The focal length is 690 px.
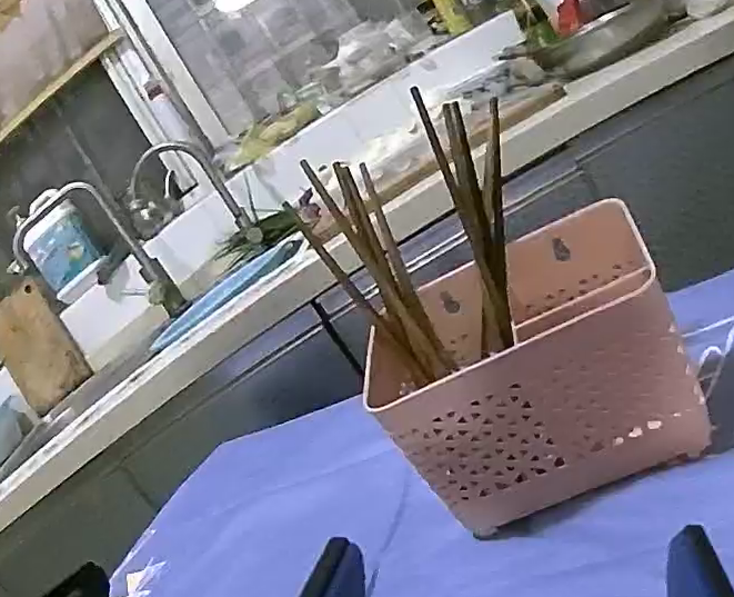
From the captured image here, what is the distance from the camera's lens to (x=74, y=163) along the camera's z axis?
1.448 meters

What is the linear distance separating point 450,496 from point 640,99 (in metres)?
0.652

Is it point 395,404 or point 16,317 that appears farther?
point 16,317

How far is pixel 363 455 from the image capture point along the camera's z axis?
556 millimetres

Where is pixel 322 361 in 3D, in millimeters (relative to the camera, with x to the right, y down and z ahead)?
(-59, 82, 900)

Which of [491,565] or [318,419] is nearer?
[491,565]

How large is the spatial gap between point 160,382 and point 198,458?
12.4 cm

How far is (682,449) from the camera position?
1.061ft

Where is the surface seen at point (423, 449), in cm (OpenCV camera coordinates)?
(2.9, 7.9, 35.3)

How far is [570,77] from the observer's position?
997mm

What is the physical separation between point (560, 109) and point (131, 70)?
99.1cm

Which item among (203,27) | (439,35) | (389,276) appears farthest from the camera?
(203,27)

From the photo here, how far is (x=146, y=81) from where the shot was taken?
4.551 feet

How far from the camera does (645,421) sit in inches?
12.64

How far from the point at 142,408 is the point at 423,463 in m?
0.655

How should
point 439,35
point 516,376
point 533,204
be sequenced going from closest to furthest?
point 516,376 → point 533,204 → point 439,35

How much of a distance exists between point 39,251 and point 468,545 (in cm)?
130.3

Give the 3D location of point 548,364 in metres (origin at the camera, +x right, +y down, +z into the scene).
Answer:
(0.086, 0.031, 0.317)

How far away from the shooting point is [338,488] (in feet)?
1.737

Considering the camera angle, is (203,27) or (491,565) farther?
(203,27)

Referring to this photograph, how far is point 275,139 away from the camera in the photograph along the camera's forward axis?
1363 millimetres

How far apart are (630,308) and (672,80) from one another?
25.33 inches

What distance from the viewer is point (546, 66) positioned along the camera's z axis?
1.039 m
